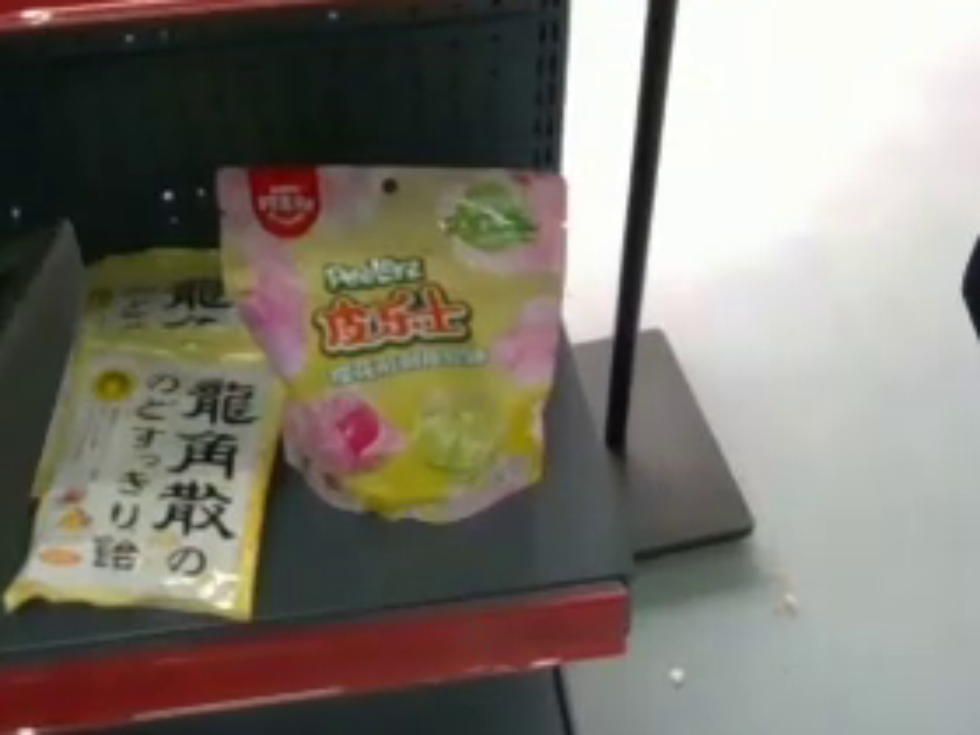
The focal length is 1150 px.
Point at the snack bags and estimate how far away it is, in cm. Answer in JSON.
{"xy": [393, 337], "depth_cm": 58.8}
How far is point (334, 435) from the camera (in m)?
0.619
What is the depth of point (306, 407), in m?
0.615
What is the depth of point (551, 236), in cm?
55.3
